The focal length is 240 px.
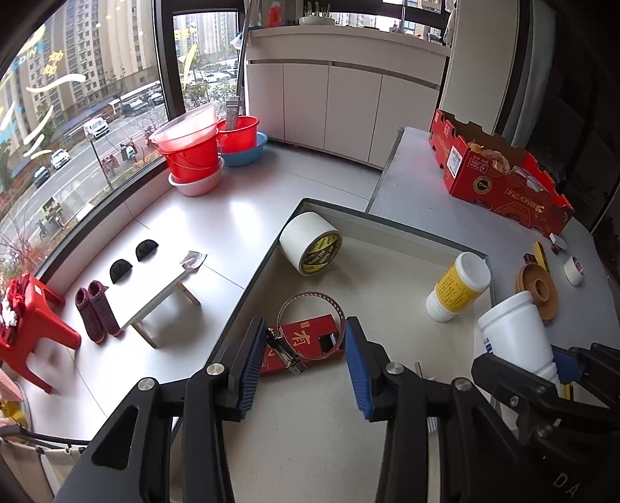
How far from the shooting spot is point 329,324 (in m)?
0.174

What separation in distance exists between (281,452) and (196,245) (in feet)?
3.176

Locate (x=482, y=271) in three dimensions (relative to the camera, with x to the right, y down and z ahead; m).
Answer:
(0.135, 0.006, 0.144)

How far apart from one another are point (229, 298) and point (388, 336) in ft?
2.342

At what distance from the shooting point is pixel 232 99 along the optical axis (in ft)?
3.617

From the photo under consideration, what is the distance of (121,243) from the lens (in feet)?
3.174

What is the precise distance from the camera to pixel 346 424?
13.8 cm

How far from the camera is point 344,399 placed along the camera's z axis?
150 millimetres

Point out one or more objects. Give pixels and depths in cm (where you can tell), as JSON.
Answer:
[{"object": "tape roll", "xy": [310, 244]}, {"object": "yellow-labelled bottle", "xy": [457, 286], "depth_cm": 15.0}, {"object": "grey-rimmed tray", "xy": [391, 226], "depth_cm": 21.9}, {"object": "red packet", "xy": [306, 343], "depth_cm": 16.5}, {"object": "metal hose clamp", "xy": [310, 306], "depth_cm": 19.6}]

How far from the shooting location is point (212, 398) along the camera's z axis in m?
0.063

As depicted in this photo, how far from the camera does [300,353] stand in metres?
0.161

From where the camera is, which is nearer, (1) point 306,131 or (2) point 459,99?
(2) point 459,99

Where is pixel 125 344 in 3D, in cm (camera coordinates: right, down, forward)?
(-66.2, 29.5, 66.3)

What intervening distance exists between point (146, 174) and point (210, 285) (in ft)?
2.665

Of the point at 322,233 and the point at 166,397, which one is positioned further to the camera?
the point at 322,233

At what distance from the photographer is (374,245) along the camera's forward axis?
0.782ft

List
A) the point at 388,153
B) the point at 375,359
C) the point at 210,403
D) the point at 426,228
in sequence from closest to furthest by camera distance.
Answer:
1. the point at 210,403
2. the point at 375,359
3. the point at 426,228
4. the point at 388,153

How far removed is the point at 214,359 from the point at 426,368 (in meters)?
0.160
